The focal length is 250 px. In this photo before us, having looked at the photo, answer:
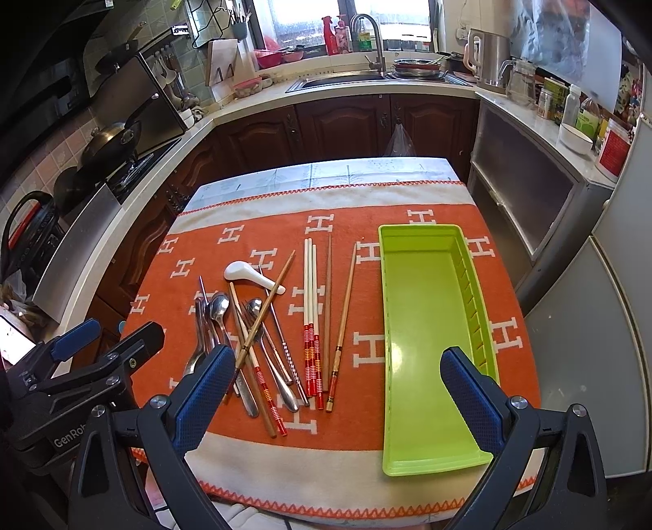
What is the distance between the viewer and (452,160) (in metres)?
0.958

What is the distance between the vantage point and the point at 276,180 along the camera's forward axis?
538 millimetres

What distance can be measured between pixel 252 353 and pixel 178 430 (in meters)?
0.253

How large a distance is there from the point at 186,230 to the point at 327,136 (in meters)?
0.702

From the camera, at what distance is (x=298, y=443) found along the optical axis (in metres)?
0.229

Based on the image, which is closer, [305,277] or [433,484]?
[433,484]

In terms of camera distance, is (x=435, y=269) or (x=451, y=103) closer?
(x=435, y=269)

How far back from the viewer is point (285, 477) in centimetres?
20.5

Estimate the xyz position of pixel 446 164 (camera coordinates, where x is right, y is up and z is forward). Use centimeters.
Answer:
(26.2, 27.4, 50.9)

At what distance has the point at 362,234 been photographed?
1.292ft

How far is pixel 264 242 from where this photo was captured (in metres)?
0.414

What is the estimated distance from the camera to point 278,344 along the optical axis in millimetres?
303

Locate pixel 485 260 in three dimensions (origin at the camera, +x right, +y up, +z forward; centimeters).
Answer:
(22.7, 2.9, 33.3)

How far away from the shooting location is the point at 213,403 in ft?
0.257

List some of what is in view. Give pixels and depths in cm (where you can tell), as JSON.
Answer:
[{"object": "sink", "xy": [342, 80]}, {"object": "green tray", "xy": [428, 326], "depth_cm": 28.9}]

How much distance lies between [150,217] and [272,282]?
0.499 meters

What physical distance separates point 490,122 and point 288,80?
107.4cm

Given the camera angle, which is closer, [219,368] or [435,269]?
[219,368]
